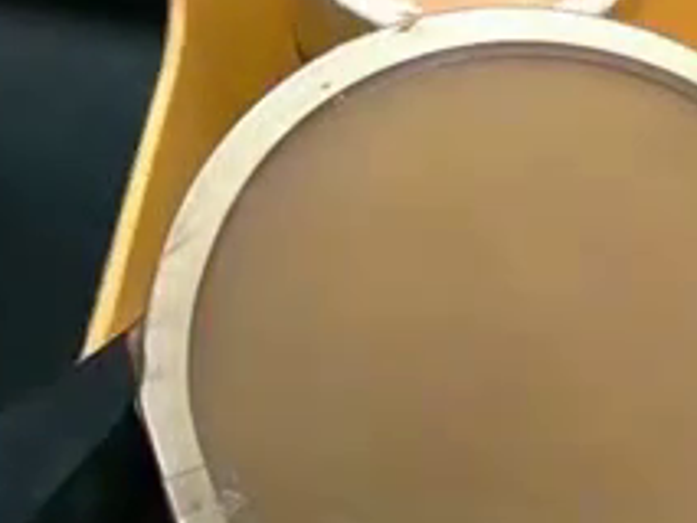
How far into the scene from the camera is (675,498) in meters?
0.07

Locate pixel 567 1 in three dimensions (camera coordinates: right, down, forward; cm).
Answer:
(3.2, -3.8, 15.0)

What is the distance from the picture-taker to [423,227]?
8.3 cm

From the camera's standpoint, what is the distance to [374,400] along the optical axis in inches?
3.09

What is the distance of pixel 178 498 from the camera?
0.248ft

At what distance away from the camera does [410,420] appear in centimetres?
7.8

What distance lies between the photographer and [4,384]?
24.9 centimetres

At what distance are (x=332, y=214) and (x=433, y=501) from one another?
0.02m

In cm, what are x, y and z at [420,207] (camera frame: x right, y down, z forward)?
(0.6, -0.4, 8.4)

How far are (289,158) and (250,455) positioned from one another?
0.02 metres

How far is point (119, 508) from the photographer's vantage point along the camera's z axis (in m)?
0.08

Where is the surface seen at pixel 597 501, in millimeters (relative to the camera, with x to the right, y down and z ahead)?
(18, 17, 75)

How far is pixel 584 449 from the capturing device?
7.7 centimetres

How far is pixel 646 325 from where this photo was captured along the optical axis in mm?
80

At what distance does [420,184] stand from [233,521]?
0.03 meters

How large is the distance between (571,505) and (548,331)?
0.042 ft
